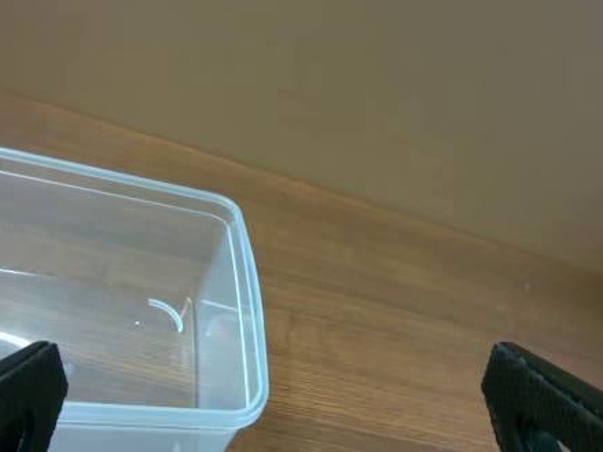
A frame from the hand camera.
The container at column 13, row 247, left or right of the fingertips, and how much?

Left 21.6 cm.

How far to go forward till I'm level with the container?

Approx. 23.5 cm.

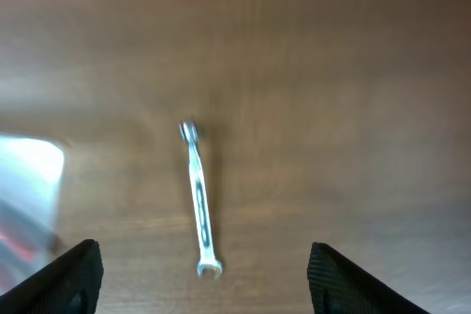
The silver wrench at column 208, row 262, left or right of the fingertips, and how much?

Right 0.3 cm.

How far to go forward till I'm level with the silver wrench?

Approx. 10.8 cm.

